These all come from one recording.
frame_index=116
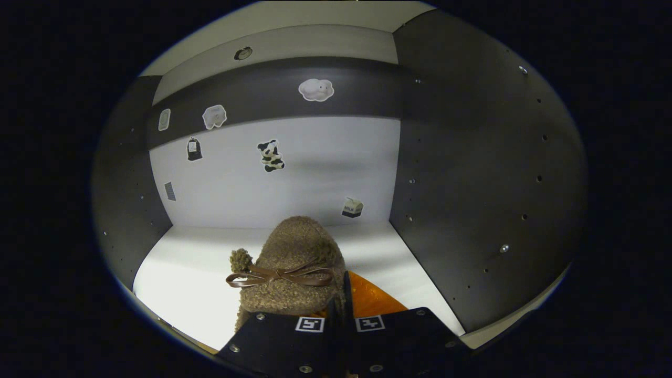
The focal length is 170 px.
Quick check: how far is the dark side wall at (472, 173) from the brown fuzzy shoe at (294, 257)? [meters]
About 0.181 m
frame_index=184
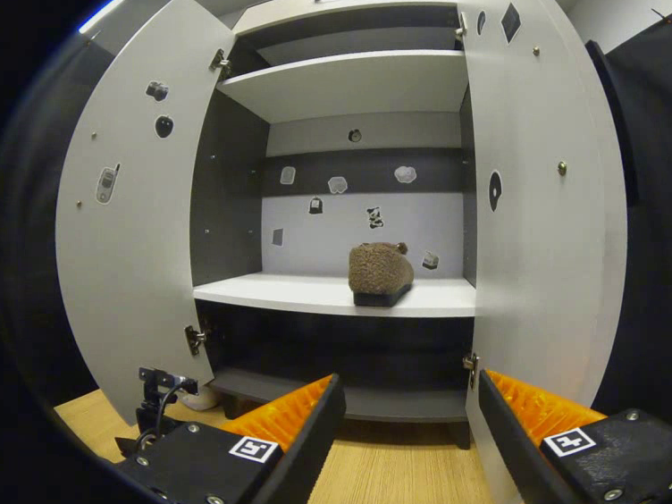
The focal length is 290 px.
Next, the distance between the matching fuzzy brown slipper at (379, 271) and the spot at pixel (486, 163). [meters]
About 0.200 m
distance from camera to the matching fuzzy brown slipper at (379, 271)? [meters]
About 0.362 m
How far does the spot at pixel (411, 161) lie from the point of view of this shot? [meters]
About 0.620 m
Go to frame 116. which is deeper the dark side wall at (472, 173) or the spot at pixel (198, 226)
The spot at pixel (198, 226)
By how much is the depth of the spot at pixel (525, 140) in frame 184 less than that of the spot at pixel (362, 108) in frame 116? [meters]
0.058 m
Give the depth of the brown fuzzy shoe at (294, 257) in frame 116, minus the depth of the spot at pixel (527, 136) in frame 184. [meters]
-0.022 m
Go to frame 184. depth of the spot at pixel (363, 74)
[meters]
About 0.445 m
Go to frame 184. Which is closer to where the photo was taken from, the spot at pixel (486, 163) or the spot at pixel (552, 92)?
The spot at pixel (552, 92)
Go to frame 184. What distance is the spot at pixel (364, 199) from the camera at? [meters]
About 0.660 m
